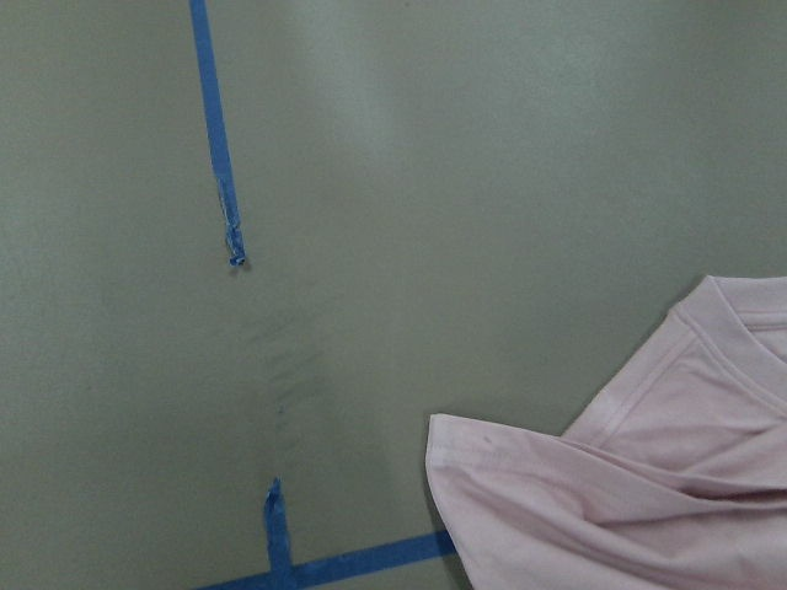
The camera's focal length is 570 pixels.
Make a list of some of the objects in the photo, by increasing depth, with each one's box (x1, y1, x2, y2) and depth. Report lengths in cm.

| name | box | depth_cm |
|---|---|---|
| pink shirt | [427, 277, 787, 590] | 24.1 |
| blue tape | [200, 478, 456, 590] | 24.9 |
| blue tape | [189, 0, 246, 267] | 31.0 |

